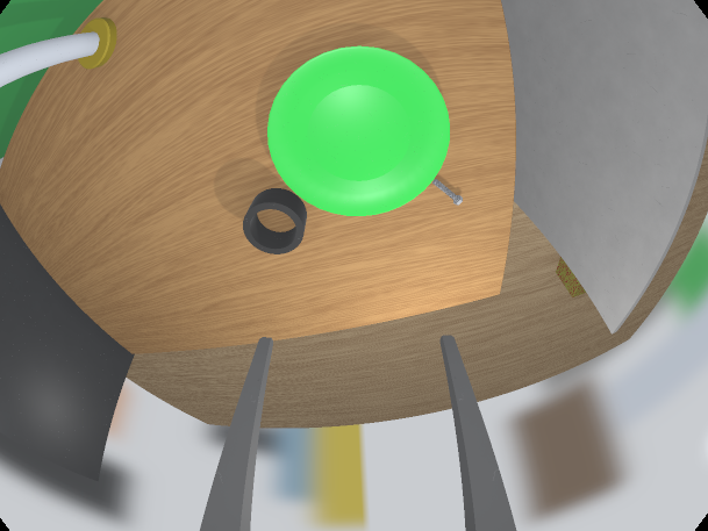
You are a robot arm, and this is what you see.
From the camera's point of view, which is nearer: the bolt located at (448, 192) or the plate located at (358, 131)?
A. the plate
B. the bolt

A

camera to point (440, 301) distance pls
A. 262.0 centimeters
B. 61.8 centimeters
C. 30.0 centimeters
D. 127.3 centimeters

B

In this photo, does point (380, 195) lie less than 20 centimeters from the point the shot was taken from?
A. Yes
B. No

B

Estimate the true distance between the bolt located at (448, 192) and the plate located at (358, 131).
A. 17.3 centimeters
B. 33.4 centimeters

A

